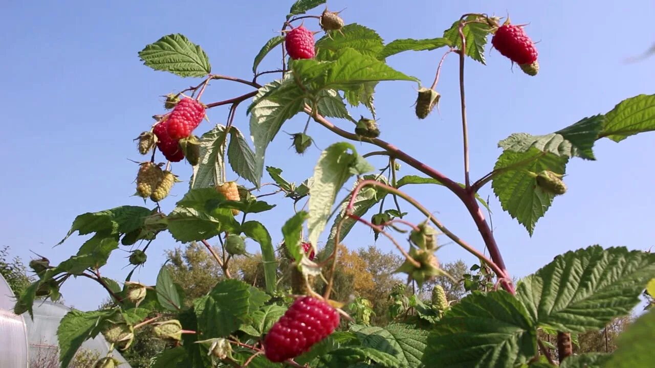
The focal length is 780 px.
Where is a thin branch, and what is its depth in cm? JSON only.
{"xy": [463, 102], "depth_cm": 33.8}
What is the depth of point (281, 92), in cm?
31.9
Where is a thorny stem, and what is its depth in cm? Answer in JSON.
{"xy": [442, 179], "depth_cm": 32.6}
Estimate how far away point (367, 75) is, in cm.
31.3
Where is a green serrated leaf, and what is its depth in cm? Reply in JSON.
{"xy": [273, 116], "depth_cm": 32.7}
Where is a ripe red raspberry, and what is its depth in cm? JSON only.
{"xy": [300, 328], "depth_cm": 24.7}
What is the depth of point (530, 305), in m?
0.280
